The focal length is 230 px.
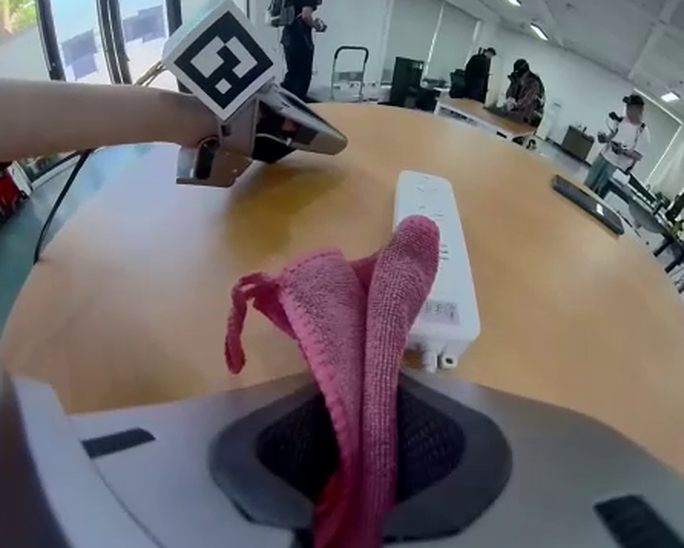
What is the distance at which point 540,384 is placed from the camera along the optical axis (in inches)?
4.73

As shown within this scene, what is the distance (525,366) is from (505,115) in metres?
3.218

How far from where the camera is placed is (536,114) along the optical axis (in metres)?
1.871

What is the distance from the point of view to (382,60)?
302.3 cm

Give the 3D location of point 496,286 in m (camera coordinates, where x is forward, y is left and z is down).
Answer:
(0.170, -0.128, 0.013)

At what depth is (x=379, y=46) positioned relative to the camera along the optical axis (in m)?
2.793

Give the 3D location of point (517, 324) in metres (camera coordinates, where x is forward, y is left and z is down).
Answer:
(0.149, -0.133, 0.042)

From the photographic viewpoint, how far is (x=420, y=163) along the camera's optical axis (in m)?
0.294

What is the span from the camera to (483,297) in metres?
0.163

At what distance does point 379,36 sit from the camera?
264.0 centimetres

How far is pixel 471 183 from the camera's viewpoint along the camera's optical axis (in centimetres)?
27.2

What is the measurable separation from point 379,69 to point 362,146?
174.63 inches

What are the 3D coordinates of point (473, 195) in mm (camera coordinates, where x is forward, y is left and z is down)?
(252, -164, -96)

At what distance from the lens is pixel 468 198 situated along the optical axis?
9.73 inches
